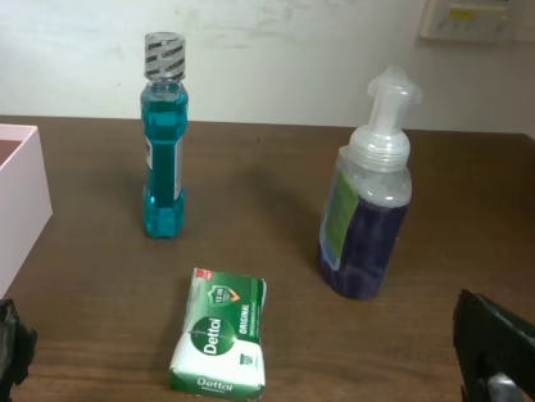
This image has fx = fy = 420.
(1) From the fingertips, how far forward (along the gripper axis) is the bottle at (371,189)? Measure in centimetres. Just the number.
Solution: 19.2
(2) Give the two-axis move, ignoring depth, that centers the gripper on the green soap pack at (217,364). Measure in centimetres. Just the number. Positive means left and down.
Solution: 0.3, 13.3
(3) How far is the green soap pack at (217,364) from where the picture was taken? Measure in centimetres. Just the number.
Solution: 24.3
(4) What is the lateral distance, with direction, from the gripper tips to the bottle at (371,189)? Measure in centimetres. Just the number. Count left as positive.
Solution: -10.6
